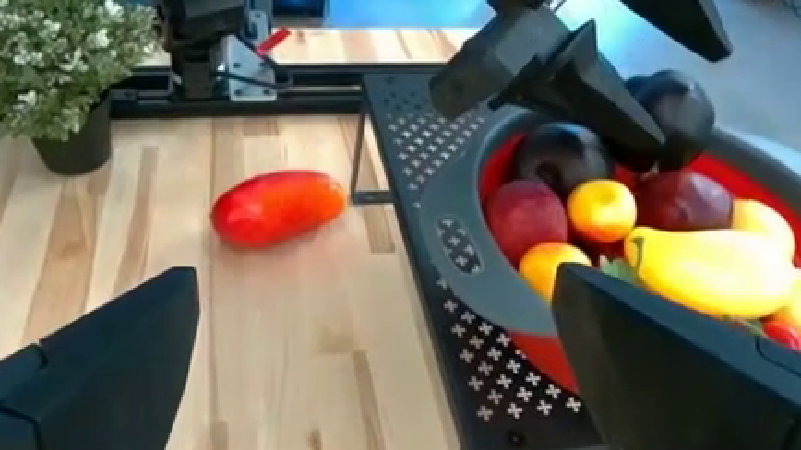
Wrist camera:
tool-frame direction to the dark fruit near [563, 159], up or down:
Down
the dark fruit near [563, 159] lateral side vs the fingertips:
Right
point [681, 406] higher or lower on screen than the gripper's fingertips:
Lower
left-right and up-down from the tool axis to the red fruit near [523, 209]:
Right 8 cm / down 5 cm
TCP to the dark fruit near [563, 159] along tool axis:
20 cm
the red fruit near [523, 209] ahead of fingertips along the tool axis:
17 cm
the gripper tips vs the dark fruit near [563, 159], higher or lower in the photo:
Lower
